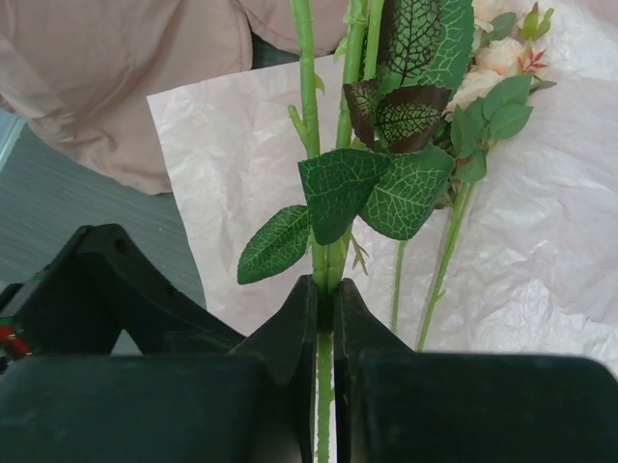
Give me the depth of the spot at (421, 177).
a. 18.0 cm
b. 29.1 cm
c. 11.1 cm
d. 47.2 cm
c
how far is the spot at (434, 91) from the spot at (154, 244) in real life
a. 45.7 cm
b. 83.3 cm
a
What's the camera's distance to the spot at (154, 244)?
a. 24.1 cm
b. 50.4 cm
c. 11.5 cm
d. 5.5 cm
b
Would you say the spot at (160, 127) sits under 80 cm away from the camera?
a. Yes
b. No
a
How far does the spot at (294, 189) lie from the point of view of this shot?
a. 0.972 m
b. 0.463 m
b
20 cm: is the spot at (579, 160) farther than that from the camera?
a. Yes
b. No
a
